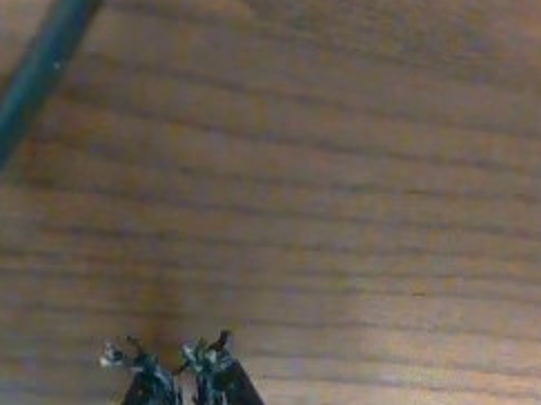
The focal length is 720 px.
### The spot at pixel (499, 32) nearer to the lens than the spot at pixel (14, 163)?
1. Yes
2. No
2.

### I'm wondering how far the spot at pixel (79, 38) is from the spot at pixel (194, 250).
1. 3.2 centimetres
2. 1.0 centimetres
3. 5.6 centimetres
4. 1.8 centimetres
1.

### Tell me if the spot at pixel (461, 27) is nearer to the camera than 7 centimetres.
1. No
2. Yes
1.

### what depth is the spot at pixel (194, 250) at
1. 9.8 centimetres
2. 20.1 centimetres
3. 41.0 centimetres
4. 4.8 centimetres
1.

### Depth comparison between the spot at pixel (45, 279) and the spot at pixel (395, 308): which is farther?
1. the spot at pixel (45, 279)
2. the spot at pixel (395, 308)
2.

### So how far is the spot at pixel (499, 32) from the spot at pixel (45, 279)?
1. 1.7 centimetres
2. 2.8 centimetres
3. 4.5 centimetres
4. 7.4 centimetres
4.

